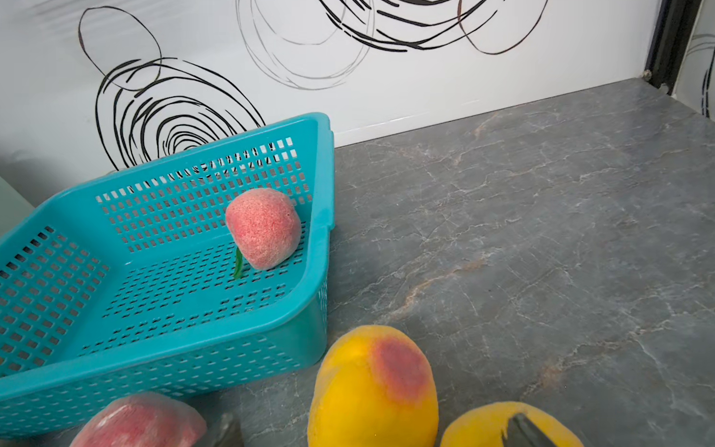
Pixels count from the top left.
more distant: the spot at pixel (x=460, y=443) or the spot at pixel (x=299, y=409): the spot at pixel (x=299, y=409)
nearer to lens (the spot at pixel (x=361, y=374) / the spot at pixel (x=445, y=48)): the spot at pixel (x=361, y=374)
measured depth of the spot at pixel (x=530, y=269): 267 mm
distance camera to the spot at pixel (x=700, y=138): 314 mm
